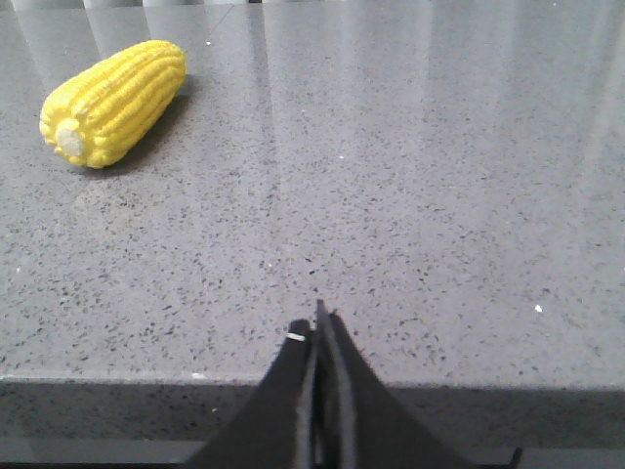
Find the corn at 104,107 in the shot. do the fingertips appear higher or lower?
Lower.

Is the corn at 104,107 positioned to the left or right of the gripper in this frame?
Left.

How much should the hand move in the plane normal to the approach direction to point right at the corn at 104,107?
Left: 12.1 centimetres, up: 3.5 centimetres.

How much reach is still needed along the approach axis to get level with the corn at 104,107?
18.2 centimetres.

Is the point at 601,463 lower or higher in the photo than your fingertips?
Lower.

